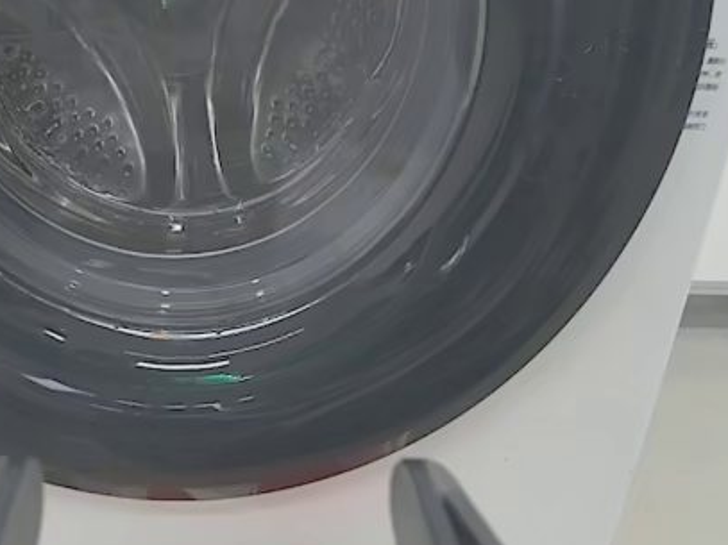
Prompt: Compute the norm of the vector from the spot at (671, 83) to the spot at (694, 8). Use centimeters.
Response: 3.2

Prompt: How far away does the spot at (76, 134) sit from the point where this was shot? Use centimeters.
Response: 45.6

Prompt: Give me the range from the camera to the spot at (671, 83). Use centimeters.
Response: 40.5

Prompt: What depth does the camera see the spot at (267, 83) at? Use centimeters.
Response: 46.3

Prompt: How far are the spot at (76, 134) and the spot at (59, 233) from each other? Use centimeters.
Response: 5.4

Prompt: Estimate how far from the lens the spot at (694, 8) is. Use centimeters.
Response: 39.0

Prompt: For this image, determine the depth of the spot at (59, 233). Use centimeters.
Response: 46.4

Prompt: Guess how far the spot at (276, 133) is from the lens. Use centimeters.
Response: 47.2

